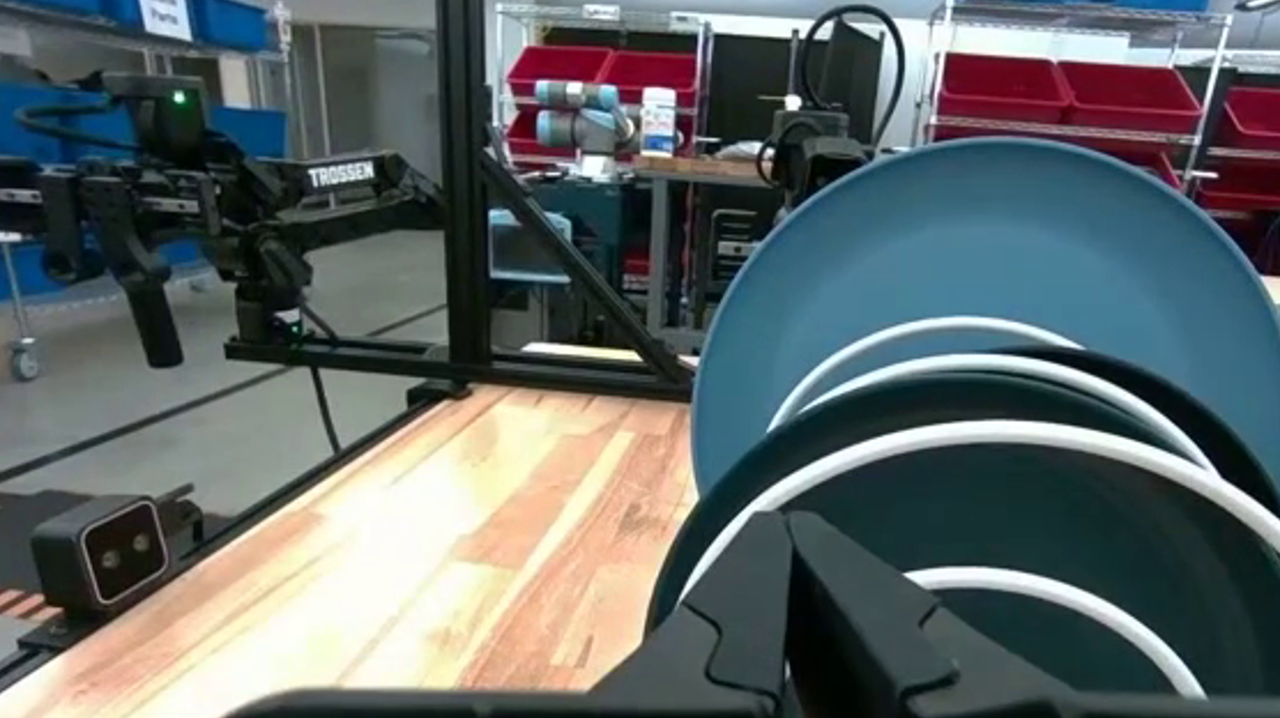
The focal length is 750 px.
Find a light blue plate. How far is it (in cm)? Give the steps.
Pixel: (1004, 228)
Edge pixels: (717, 315), (1279, 318)
Apparent size = √((1279 − 717)² + (318 − 315)²) = 562 px
Actual size ≈ 24.6 cm
Depth = focal length × actual size ÷ apparent size = 750 × 24.6 ÷ 562 = 32.8 cm
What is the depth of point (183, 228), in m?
0.707
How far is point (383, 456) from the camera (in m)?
0.592
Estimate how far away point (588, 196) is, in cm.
255.7
